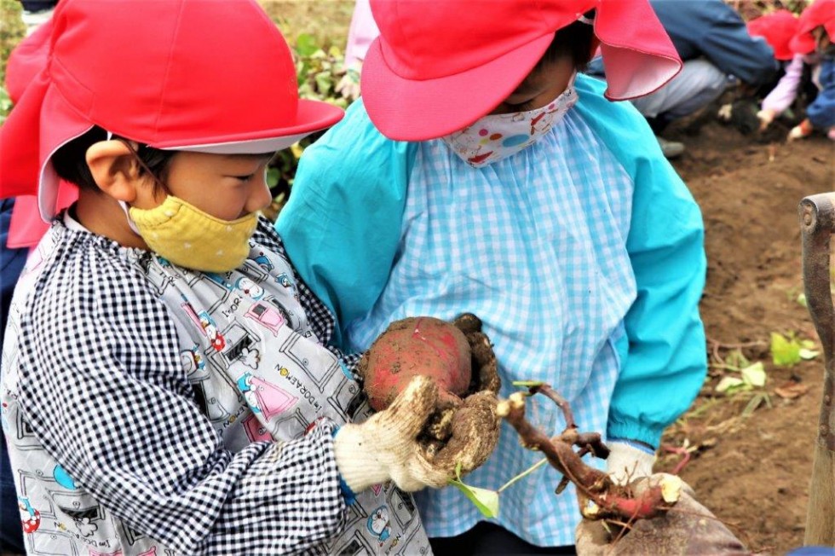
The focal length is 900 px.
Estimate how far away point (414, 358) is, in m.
1.724
